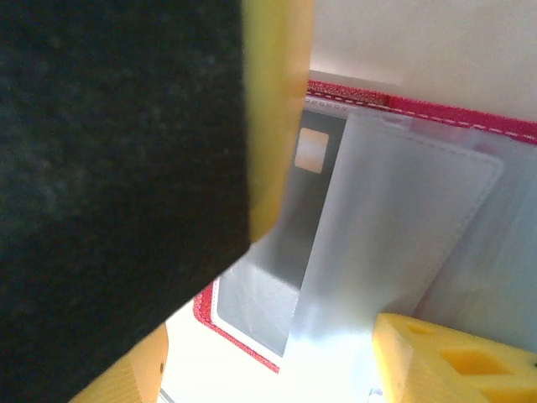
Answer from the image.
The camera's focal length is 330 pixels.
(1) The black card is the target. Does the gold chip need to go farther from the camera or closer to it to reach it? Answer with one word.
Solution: closer
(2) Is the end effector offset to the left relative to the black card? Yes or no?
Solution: no
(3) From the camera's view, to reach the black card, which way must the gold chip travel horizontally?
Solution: left
